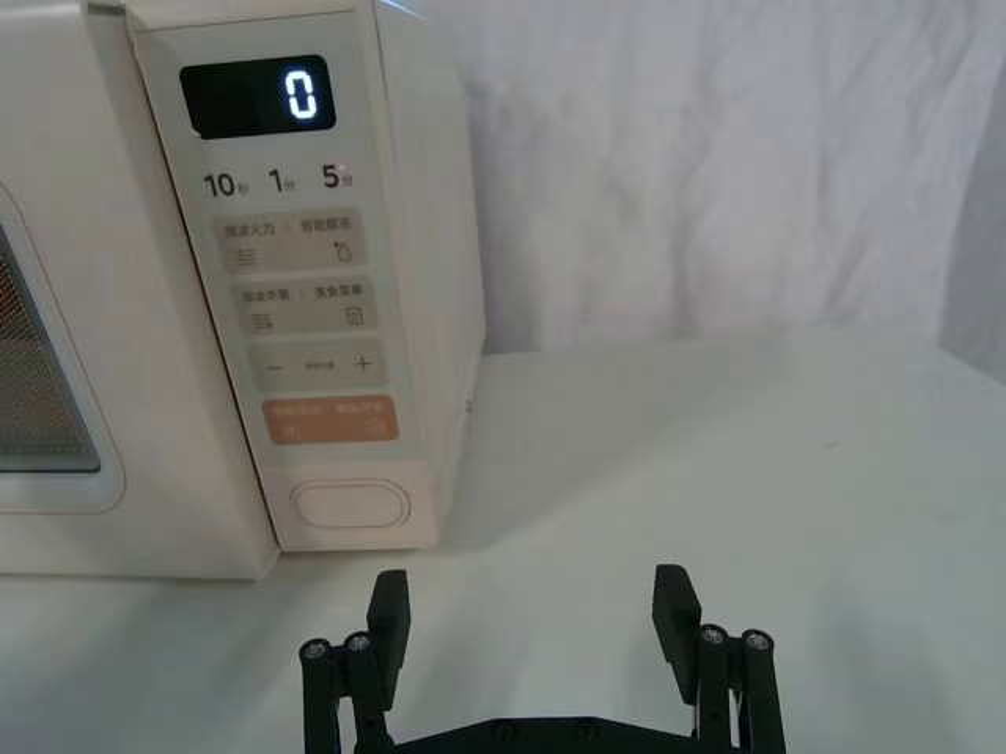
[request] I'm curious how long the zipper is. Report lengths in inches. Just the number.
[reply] Not in view.
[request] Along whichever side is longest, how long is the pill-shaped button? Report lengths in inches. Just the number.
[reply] 2.1
